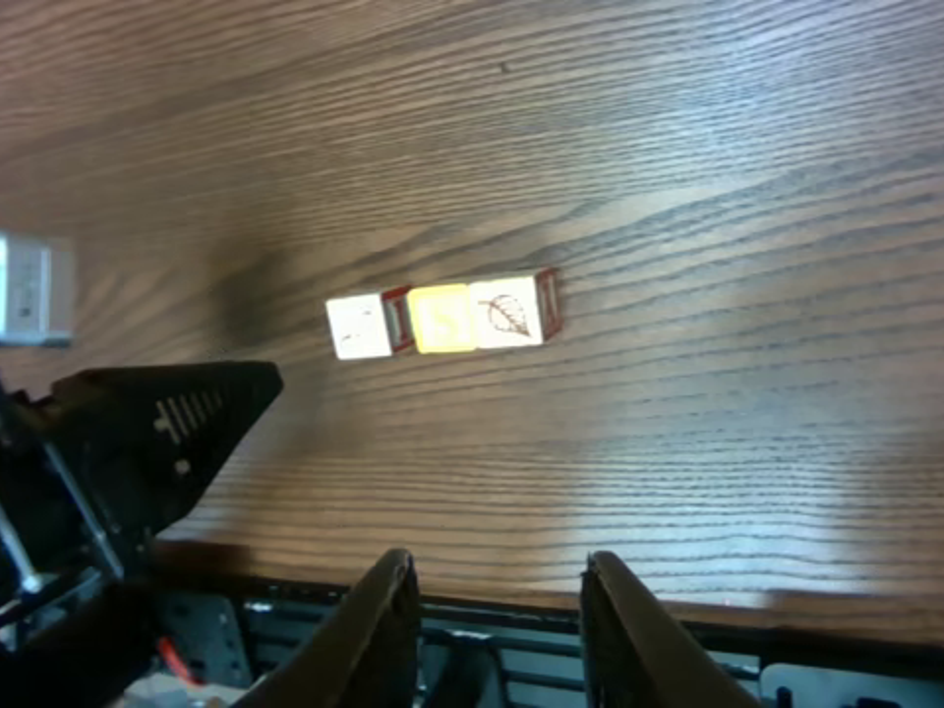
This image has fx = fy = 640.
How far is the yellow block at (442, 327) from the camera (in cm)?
28.7
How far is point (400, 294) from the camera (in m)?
0.311
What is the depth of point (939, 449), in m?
0.250
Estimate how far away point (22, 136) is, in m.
0.404
